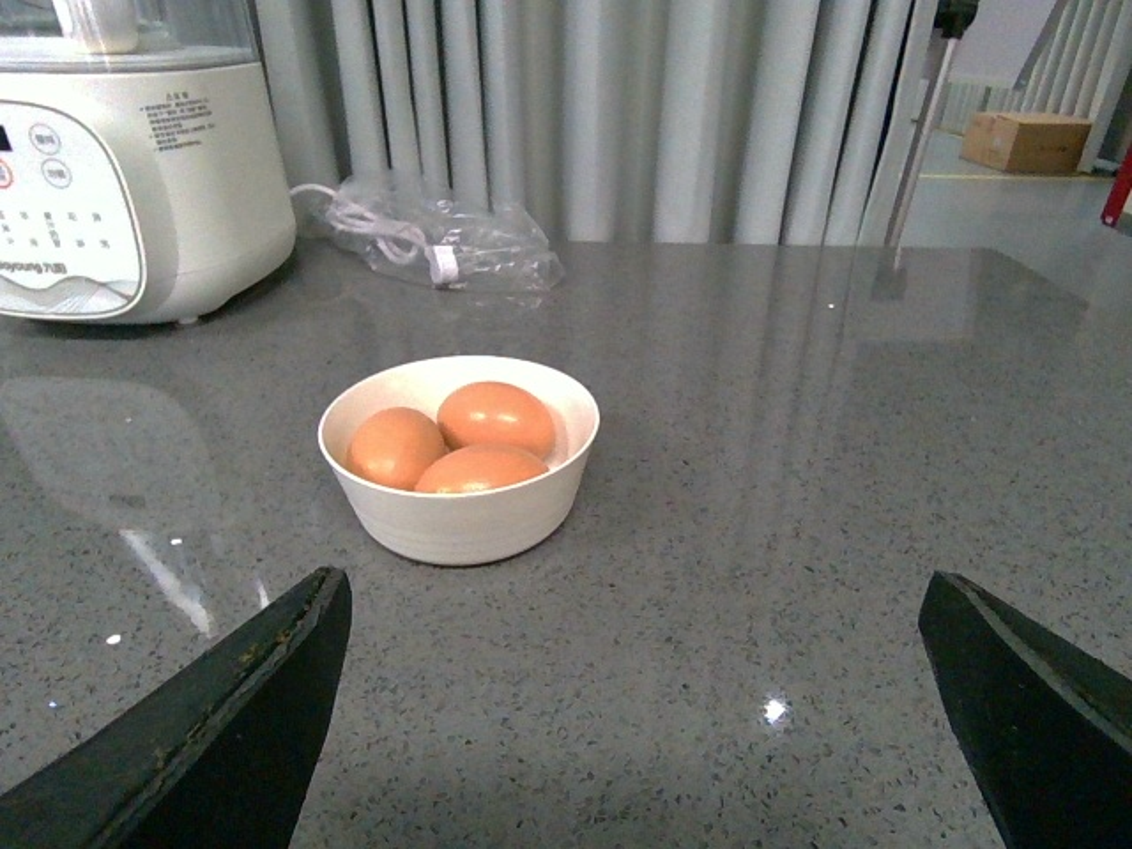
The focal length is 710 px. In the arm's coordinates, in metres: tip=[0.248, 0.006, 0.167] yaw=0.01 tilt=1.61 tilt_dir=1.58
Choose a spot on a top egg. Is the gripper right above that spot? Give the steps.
Top egg: pixel (489, 411)
Where the gripper would land: below the picture
Offset right in the picture ≈ -0.047 m
Offset up in the picture ≈ 0.216 m
Picture right, in the arm's axes = (cos(yaw), sin(yaw)) = (cos(0.01), sin(0.01)) = (1.000, 0.010)
Picture up, in the arm's axes = (-sin(yaw), cos(yaw)) = (-0.010, 1.000)
Move = offset right × picture right + offset up × picture up = -0.047 × (1.000, 0.010) + 0.216 × (-0.010, 1.000) = (-0.049, 0.216) m
Target = tip + move = (0.248, 0.006) + (-0.049, 0.216) = (0.199, 0.222) m
Length of the move = √((-0.049)² + 0.216²) = 0.221 m
Lined up (within 0.02 m)? 0.221 ≥ 0.02, so no
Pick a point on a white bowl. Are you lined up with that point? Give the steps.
White bowl: pixel (489, 526)
Where the gripper would land: below the picture
Offset right in the picture ≈ -0.041 m
Offset up in the picture ≈ 0.145 m
Picture right, in the arm's axes = (cos(yaw), sin(yaw)) = (cos(0.01), sin(0.01)) = (1.000, 0.010)
Picture up, in the arm's axes = (-sin(yaw), cos(yaw)) = (-0.010, 1.000)
Move = offset right × picture right + offset up × picture up = -0.041 × (1.000, 0.010) + 0.145 × (-0.010, 1.000) = (-0.042, 0.145) m
Target = tip + move = (0.248, 0.006) + (-0.042, 0.145) = (0.206, 0.151) m
Length of the move = √((-0.042)² + 0.145²) = 0.151 m
Lined up (within 0.02 m)? 0.151 ≥ 0.02, so no
